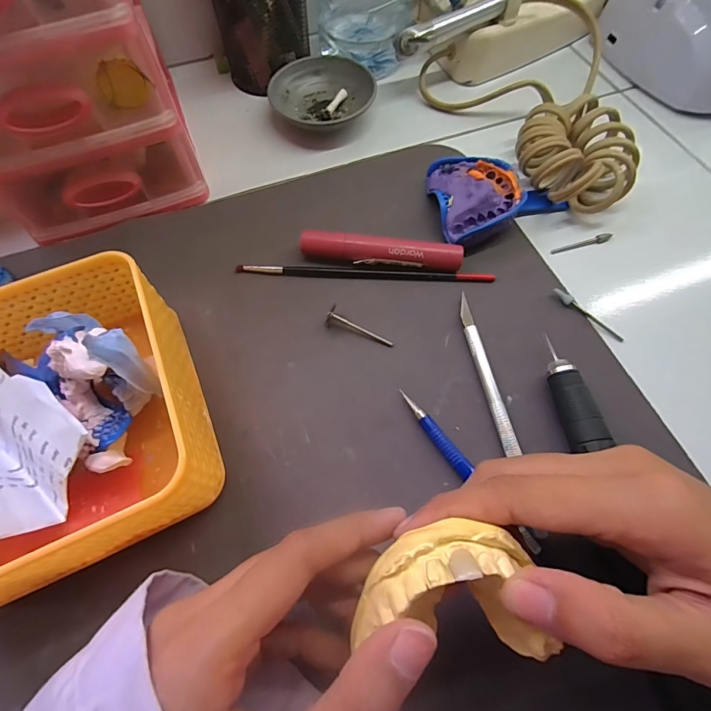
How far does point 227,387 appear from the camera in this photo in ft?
0.763

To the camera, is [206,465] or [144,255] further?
[144,255]

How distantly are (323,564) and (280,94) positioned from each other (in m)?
0.350

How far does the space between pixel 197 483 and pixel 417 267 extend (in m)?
0.181

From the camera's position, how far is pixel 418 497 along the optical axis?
0.211 metres

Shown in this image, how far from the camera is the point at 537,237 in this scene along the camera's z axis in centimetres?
28.0

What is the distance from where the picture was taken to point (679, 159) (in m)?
0.328

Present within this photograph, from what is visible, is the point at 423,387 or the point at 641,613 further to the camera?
the point at 423,387

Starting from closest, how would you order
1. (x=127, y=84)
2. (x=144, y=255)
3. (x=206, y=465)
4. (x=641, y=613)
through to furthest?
(x=641, y=613), (x=206, y=465), (x=127, y=84), (x=144, y=255)

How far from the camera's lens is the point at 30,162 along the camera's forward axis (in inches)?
9.02

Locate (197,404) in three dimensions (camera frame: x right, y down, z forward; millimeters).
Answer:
(-85, 25, 208)

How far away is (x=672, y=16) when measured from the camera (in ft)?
0.992

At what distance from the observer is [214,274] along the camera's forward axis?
26.6 cm

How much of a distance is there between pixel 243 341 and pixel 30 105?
173 mm

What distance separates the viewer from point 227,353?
0.241 m

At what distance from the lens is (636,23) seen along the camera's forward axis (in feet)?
1.069

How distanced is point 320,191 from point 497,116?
0.545 ft

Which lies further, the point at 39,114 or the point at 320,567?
the point at 39,114

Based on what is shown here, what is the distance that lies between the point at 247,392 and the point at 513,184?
22.6 centimetres

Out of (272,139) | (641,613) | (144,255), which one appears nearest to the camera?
(641,613)

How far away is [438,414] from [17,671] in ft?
0.764

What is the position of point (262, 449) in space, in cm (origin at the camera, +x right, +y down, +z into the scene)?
(-5.1, 5.1, 21.7)

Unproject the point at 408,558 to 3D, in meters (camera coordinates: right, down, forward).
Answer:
(0.017, 0.064, 0.131)
